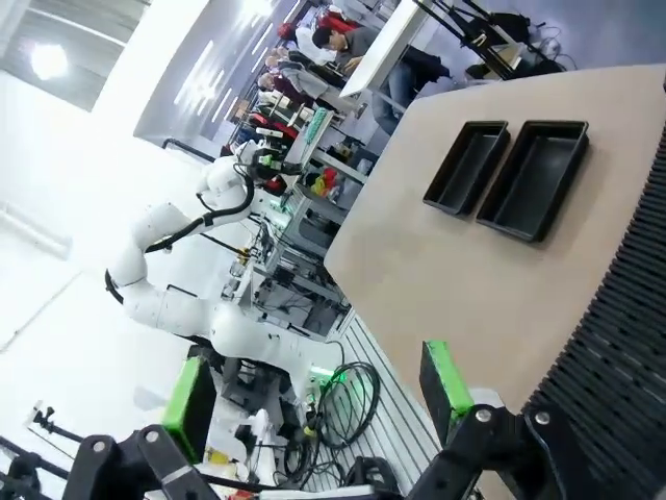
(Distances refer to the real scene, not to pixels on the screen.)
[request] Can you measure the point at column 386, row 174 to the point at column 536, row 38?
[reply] 202.6 cm
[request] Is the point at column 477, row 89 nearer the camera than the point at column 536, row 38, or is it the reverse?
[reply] The point at column 477, row 89
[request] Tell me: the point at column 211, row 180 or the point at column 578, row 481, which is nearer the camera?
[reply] The point at column 578, row 481
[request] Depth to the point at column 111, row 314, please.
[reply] 341.0 cm
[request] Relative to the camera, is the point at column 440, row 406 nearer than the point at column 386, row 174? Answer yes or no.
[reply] Yes
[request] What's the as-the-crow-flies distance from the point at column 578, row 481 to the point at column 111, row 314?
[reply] 412.4 cm
